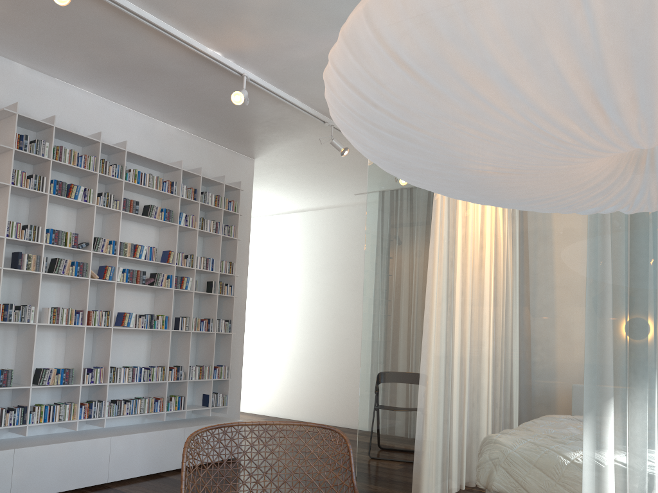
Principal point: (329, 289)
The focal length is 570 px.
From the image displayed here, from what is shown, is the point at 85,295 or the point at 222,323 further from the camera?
the point at 222,323

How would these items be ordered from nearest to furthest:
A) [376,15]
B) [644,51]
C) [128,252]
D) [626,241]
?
[644,51]
[376,15]
[626,241]
[128,252]

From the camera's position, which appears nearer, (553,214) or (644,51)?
(644,51)

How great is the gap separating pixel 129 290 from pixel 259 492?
184 centimetres

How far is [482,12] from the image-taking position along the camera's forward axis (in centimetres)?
83

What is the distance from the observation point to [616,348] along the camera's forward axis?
2303 mm

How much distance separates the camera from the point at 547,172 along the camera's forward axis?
1284mm

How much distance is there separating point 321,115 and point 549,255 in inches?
97.1

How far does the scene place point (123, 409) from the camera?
4.13m

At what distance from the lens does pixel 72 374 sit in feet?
12.5

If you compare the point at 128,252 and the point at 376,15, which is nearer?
the point at 376,15

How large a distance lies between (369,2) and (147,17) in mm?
2606

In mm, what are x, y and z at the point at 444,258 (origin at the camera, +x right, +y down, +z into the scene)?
(565, -151, 2785)

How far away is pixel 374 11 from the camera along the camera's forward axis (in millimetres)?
943

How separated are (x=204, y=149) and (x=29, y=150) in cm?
169

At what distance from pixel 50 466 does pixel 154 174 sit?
2333 mm

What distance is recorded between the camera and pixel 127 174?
13.7ft

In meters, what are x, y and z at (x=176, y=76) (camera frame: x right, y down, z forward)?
(-1.04, -1.44, 3.86)

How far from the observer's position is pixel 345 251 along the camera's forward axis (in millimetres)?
7169

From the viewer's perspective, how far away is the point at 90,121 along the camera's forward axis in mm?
4177

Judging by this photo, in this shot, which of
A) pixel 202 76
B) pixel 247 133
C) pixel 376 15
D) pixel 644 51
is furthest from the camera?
pixel 247 133

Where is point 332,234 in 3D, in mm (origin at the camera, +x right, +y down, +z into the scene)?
(45, -703, 7314)

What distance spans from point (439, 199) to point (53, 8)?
2342mm
